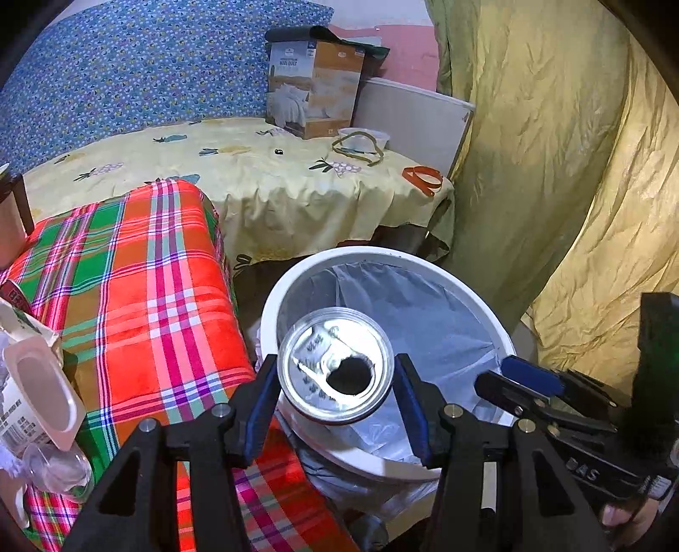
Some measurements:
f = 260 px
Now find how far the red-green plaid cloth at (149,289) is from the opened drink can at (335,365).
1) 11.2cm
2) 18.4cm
2)
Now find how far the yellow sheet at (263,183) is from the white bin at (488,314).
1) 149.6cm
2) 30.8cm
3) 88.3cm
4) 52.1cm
4)
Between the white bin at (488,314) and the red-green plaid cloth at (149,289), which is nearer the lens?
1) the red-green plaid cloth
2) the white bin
1)
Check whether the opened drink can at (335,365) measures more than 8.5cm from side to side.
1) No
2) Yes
1)
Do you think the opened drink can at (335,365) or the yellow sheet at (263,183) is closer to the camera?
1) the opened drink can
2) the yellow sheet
1)
